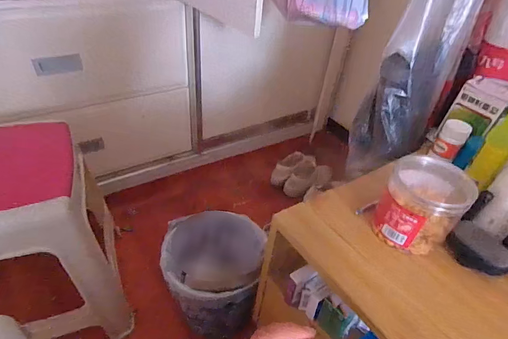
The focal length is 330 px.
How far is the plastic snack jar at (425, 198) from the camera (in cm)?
44.0
